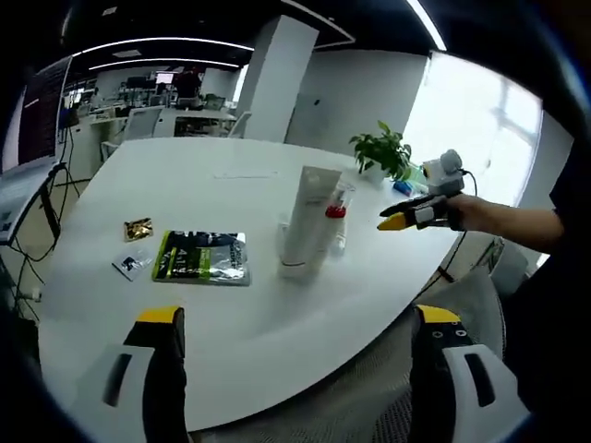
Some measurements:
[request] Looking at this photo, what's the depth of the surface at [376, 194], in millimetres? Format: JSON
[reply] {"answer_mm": 903}
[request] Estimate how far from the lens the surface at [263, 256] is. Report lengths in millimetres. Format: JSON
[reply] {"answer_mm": 349}
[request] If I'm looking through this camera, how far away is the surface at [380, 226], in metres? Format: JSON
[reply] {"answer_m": 0.301}
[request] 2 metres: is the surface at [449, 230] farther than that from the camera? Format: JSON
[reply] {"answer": false}
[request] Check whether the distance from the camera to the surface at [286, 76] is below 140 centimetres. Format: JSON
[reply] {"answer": false}
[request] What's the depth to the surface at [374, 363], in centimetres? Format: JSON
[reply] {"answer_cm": 22.1}
